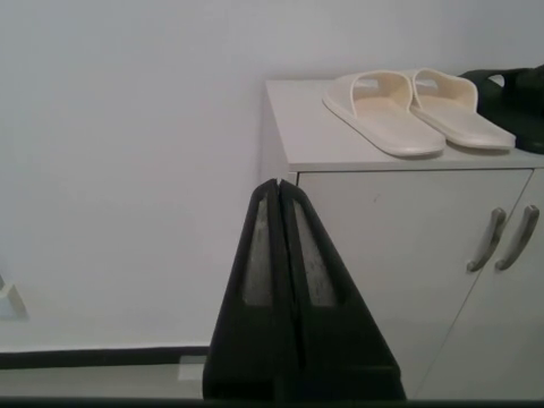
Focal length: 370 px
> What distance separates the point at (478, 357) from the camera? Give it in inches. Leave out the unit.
20.9
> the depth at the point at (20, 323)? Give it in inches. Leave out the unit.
28.8
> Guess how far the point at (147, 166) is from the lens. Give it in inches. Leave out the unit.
22.4
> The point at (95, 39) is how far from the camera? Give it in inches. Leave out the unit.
18.3
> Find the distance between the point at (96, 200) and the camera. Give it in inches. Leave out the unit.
23.2
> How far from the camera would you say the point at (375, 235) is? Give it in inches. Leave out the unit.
14.4
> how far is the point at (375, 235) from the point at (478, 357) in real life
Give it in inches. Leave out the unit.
12.3
